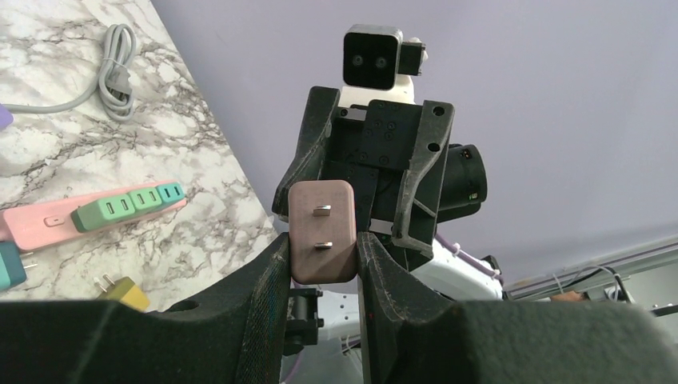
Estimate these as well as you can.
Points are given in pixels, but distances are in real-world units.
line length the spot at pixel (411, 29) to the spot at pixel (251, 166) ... 18.0 in
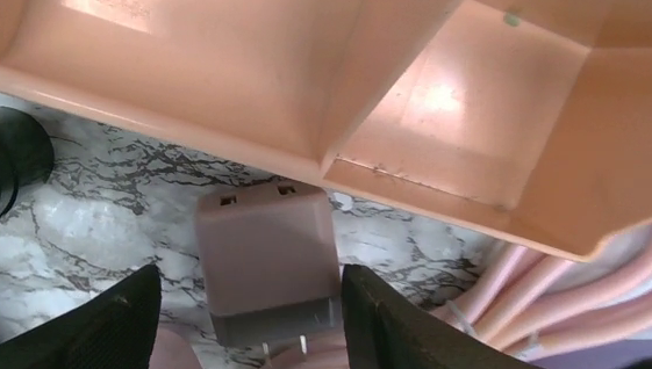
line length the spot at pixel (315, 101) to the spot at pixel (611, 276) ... 4.8 in
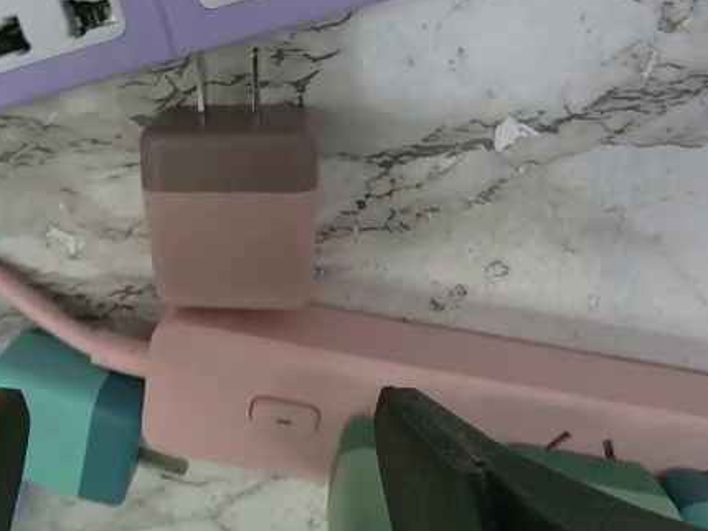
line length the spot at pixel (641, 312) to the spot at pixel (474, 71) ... 3.3 in
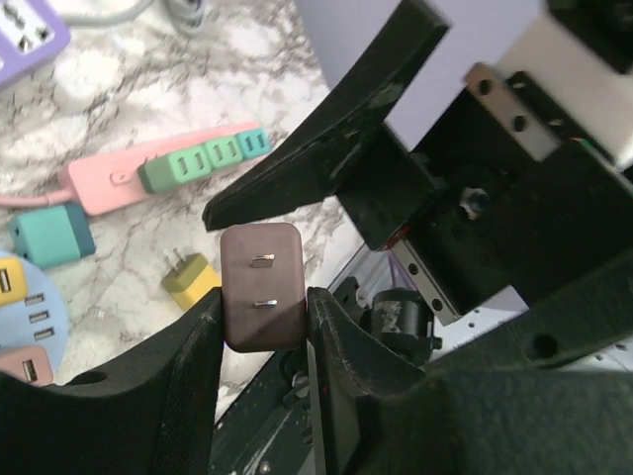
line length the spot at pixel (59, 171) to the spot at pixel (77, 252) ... 2.9 in
